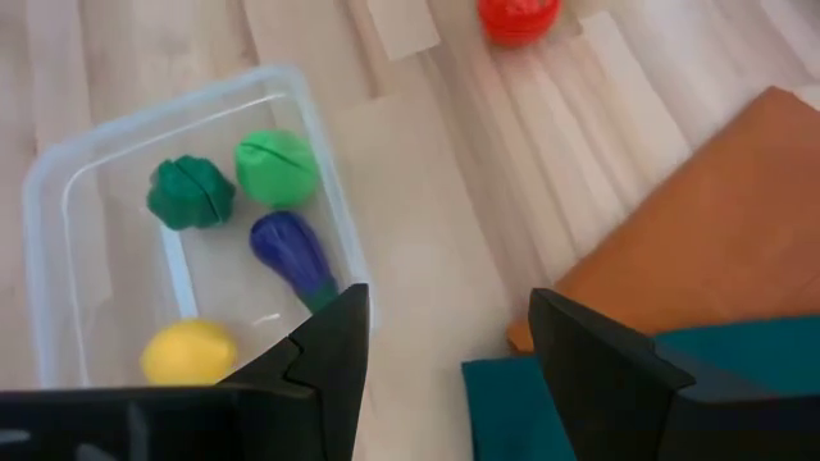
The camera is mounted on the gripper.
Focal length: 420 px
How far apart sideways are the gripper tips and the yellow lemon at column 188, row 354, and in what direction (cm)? left by 12.8 cm
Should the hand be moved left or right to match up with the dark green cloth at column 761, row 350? right
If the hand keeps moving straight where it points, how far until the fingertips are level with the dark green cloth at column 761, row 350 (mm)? 87 mm
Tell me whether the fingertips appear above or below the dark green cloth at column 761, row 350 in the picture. above
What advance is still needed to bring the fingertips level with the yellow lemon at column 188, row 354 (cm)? 9.1 cm
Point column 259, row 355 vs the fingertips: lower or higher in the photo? lower
